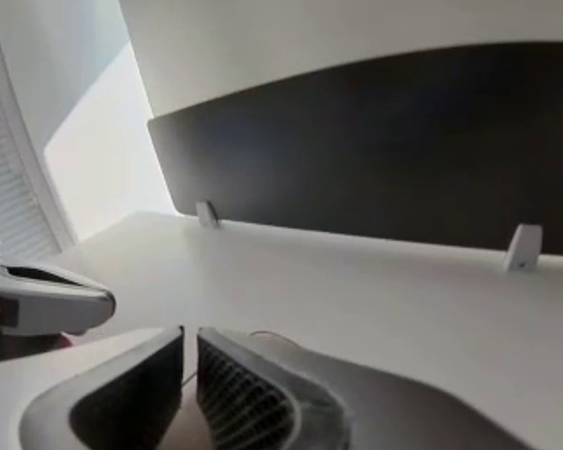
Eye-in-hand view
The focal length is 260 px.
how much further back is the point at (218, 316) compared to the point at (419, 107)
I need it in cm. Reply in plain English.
It's 4.6 cm deeper.
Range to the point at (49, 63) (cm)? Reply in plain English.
Approximately 44.1 cm.
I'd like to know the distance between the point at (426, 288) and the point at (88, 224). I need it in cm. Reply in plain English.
77.3 cm
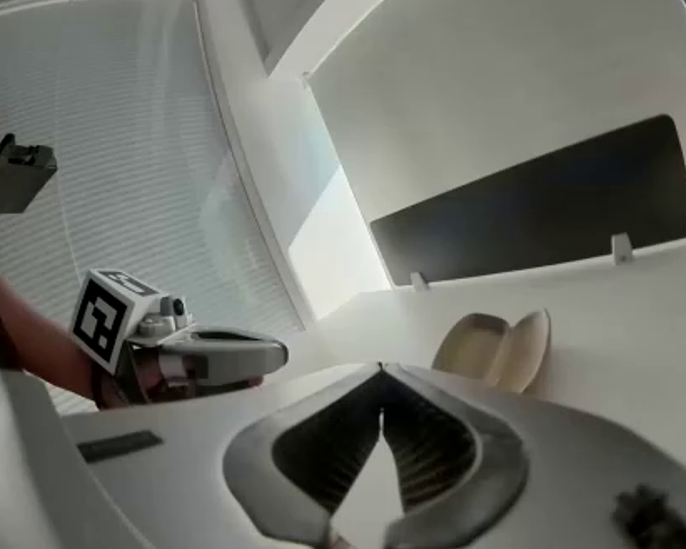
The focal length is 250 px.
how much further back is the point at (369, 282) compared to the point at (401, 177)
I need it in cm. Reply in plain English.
It's 24.3 cm deeper.
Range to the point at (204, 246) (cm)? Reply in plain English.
Approximately 78.2 cm.
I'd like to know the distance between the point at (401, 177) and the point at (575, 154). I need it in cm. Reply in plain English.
59.2 cm
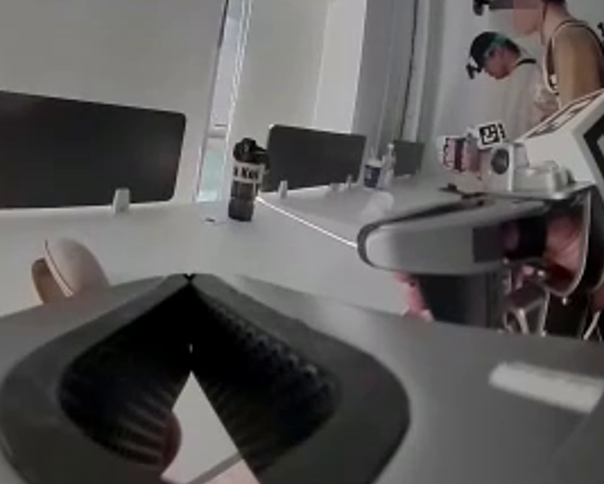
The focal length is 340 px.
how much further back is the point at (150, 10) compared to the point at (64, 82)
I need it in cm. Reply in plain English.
It's 12.3 cm deeper.
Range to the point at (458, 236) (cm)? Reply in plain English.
Approximately 18.0 cm.
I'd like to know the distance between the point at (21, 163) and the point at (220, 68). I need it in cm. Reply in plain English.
89.9 cm
